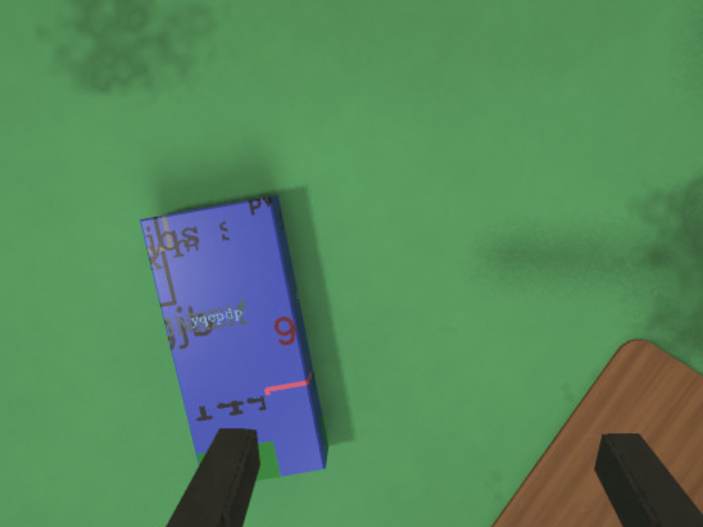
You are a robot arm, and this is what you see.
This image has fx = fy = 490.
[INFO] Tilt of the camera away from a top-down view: 10°
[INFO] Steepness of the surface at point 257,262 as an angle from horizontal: 0°
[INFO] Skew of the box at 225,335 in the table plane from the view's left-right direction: 80°
